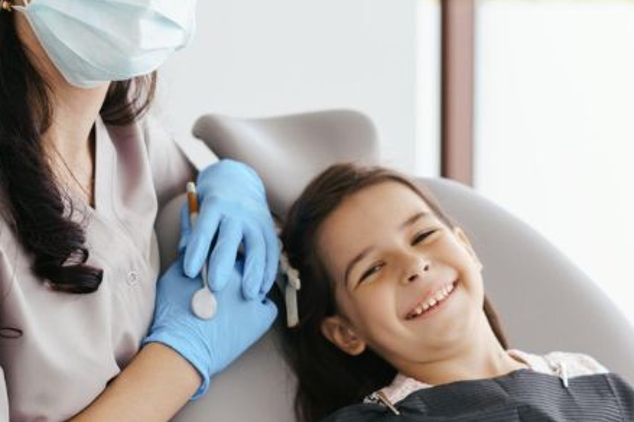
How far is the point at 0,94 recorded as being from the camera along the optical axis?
4.04 feet

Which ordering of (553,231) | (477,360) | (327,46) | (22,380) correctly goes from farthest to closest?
(327,46) > (477,360) > (22,380) > (553,231)

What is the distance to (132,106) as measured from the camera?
1.51m

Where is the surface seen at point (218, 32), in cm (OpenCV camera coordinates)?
(-18, -33, 213)

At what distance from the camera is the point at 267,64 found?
218 cm

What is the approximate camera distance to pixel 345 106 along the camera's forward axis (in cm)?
229

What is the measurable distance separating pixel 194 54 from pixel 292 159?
23.2 inches

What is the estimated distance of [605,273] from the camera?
507 millimetres

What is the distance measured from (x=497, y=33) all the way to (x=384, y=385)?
1088 millimetres

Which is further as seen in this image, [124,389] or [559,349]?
[559,349]

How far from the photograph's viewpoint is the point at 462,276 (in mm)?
1364

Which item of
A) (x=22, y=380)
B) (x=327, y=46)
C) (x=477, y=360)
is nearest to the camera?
(x=22, y=380)

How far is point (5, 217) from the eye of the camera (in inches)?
45.9

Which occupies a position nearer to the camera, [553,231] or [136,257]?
[553,231]

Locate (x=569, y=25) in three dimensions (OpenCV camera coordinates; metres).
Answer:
(0.13, -0.09, 0.59)

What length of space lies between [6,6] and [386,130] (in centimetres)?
118

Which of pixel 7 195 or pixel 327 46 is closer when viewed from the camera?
pixel 7 195

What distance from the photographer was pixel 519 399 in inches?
51.1

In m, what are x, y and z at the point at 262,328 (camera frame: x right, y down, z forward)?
(-0.06, 0.13, 1.34)

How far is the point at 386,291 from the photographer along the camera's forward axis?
133 cm

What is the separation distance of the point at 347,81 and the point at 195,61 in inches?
12.6

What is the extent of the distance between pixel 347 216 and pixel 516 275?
0.89 ft

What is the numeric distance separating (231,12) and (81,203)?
3.02 feet
